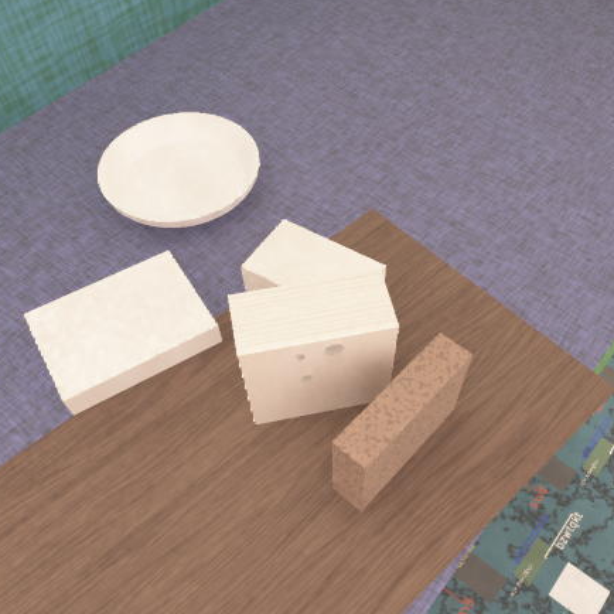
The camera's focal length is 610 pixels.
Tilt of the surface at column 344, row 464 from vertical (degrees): 0
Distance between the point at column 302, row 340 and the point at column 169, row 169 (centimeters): 30.1
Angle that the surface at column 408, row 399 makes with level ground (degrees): 0
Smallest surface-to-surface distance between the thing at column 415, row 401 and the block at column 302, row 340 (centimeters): 1.6
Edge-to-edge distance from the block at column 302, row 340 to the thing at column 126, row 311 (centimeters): 3.4
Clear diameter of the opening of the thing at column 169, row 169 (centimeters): 14.2
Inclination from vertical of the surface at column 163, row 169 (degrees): 90
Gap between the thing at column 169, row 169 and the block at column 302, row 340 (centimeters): 14.4
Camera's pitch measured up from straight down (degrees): 37
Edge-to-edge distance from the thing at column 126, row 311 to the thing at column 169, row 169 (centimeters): 2.9
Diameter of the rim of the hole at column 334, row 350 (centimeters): 1.3
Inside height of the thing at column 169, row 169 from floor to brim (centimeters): 2.0
